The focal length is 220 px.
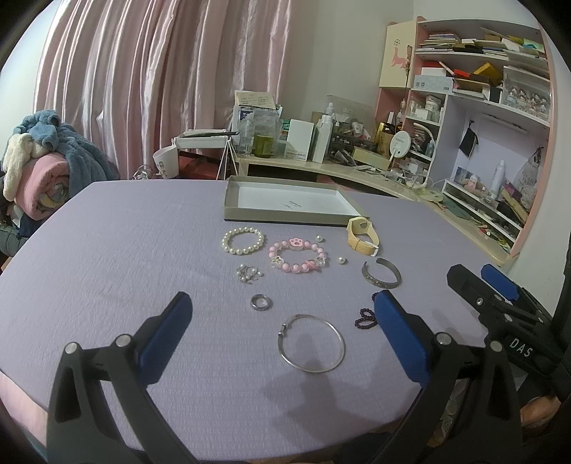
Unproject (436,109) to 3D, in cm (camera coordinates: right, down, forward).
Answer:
(83.7, -68.0, 84.5)

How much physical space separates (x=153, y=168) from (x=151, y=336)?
1204 mm

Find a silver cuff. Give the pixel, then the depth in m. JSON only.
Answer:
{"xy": [381, 273], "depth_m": 0.321}

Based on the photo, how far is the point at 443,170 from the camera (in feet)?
3.028

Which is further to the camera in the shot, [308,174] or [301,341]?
[308,174]

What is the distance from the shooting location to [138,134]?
89.3 centimetres

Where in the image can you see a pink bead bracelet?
[297, 255]

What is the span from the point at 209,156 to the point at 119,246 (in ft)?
2.608

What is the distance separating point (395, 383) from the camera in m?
0.164

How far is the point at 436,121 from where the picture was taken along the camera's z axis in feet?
2.780

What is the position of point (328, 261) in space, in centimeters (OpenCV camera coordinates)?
(6.7, 4.3, 32.9)

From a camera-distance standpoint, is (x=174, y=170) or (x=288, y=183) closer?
(x=288, y=183)

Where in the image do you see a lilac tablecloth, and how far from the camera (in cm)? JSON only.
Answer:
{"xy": [107, 250], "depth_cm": 25.8}

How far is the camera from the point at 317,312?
0.242m

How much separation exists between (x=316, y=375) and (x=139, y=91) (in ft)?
4.267

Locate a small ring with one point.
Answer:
(261,302)

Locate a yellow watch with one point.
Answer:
(362, 239)

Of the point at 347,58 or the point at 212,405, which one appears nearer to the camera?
the point at 212,405

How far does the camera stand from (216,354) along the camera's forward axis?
17.5cm

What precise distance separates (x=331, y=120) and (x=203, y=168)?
0.727 meters

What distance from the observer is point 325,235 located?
39.5 centimetres

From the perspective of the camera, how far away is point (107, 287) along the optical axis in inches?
7.99

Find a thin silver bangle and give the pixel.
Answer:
[311,343]
